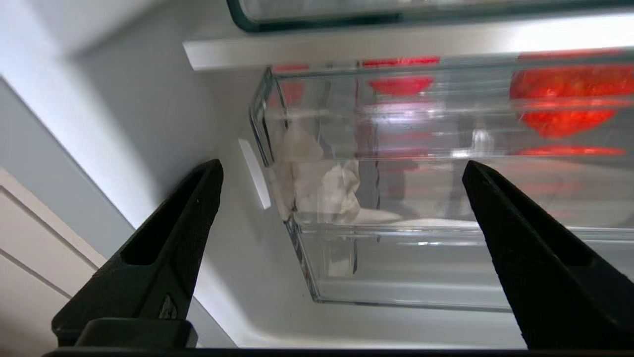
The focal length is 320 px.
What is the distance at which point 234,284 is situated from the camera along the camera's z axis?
156 mm

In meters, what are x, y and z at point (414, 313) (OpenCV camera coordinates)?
(0.061, 0.085, 0.200)

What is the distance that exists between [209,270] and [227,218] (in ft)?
0.078

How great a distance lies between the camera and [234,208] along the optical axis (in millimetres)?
148

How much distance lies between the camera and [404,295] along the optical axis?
0.687 ft

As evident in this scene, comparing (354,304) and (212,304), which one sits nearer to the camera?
(212,304)

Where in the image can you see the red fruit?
(564, 106)

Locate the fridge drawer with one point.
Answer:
(421, 263)

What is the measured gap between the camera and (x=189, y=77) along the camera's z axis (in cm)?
10.9

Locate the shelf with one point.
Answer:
(396,41)

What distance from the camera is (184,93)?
109 mm

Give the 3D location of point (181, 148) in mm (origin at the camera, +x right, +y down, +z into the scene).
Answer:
(-47, -10, 111)

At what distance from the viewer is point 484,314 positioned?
0.639ft

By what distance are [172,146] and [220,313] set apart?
93 mm

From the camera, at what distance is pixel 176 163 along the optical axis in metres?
0.110

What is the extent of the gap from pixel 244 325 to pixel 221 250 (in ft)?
0.190

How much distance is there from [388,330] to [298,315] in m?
0.057

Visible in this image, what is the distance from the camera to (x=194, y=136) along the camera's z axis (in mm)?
116
